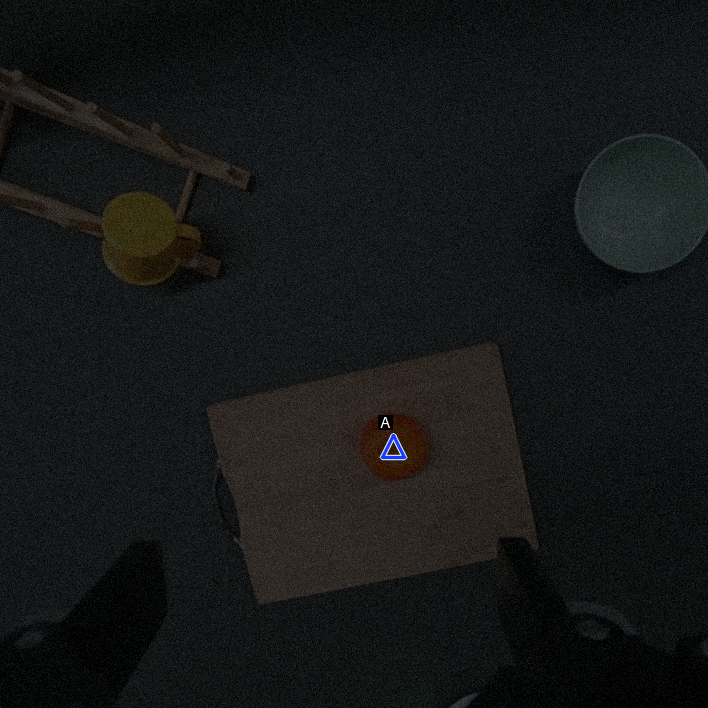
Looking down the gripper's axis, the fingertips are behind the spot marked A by 41.2 cm.
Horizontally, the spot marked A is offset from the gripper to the right.
